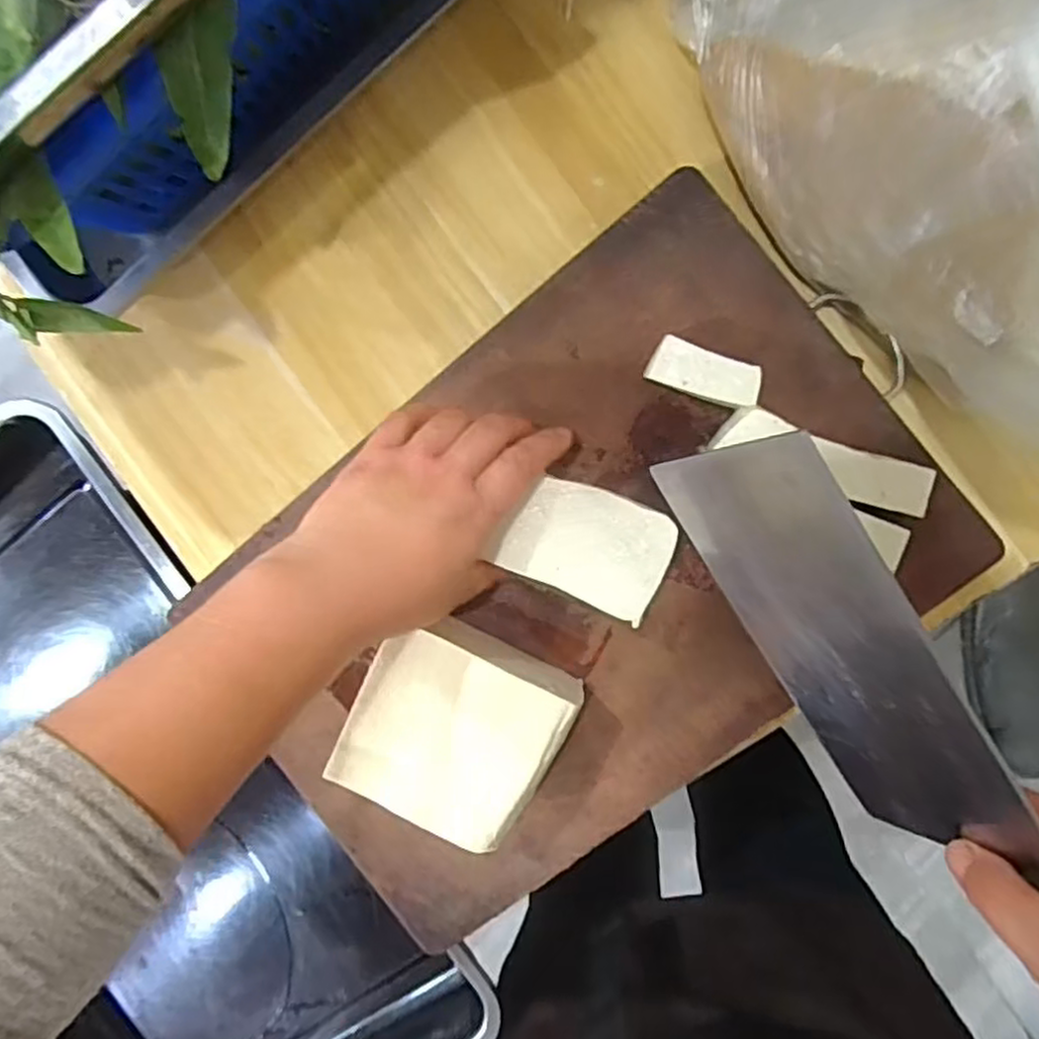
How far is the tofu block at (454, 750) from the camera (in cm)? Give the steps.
Opposite edges: (361, 684), (544, 777)
Real size ≈ 12.5 cm
Size in pixels = sqrt((544 - 361)^2 + (777 - 684)^2) = 205 px
Focal length ≈ 720 px
Depth = focal length * real size / size in pixels = 720 * 12.5 / 205 = 43.9 cm
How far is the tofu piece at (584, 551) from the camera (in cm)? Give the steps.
Opposite edges: (515, 516), (663, 581)
Real size ≈ 9.1 cm
Size in pixels = sqrt((663 - 515)^2 + (581 - 516)^2) = 162 px
Depth = focal length * real size / size in pixels = 720 * 9.1 / 162 = 40.4 cm
